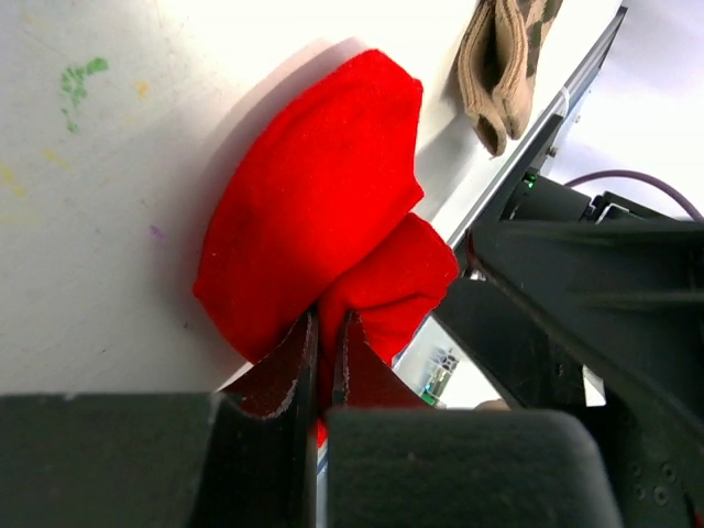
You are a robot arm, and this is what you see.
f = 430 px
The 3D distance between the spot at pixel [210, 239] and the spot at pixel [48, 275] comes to 3 cm.
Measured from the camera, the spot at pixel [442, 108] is 17 cm away.
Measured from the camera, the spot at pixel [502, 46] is 15 cm away.
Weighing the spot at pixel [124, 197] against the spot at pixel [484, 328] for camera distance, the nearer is the spot at pixel [124, 197].
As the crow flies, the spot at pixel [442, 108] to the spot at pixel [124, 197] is 13 cm.
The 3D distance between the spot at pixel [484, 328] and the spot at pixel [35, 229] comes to 17 cm.
